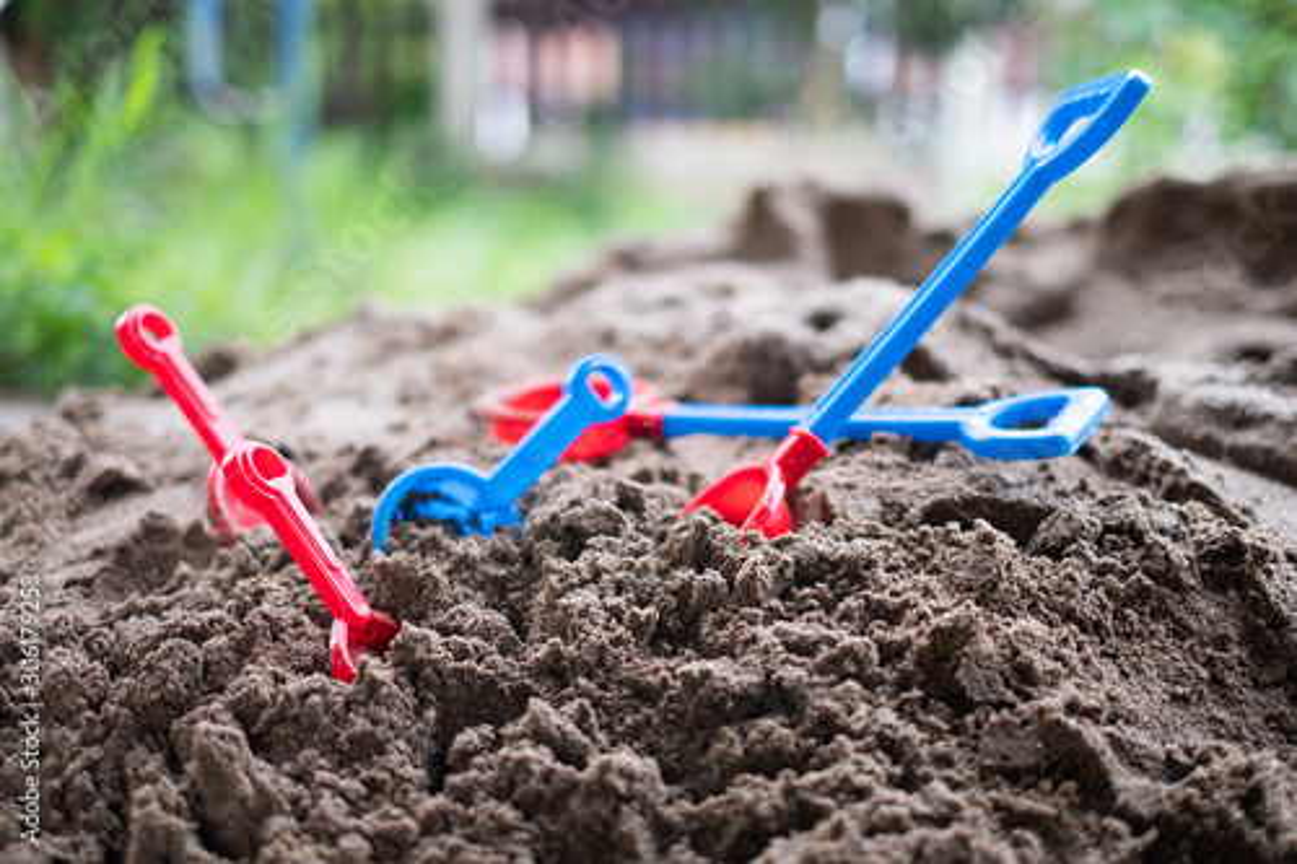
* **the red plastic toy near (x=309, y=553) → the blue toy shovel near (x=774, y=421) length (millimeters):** 301
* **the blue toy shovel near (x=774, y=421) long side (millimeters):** 360
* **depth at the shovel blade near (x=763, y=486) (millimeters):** 901
